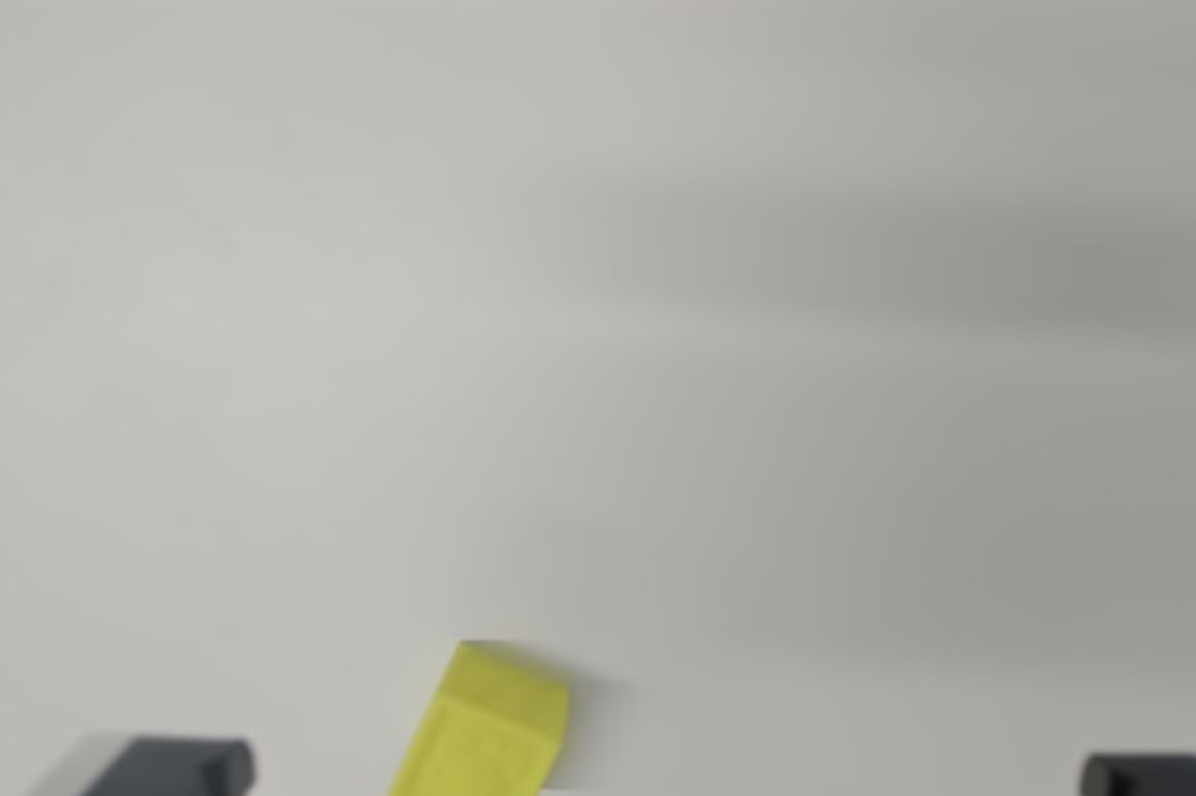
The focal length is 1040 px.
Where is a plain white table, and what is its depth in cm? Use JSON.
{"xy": [825, 372], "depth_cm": 43.7}
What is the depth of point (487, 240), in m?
0.422
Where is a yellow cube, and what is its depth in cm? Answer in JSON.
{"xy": [485, 745], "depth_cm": 41.8}
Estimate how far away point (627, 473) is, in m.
0.445
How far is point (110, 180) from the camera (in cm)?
41.4
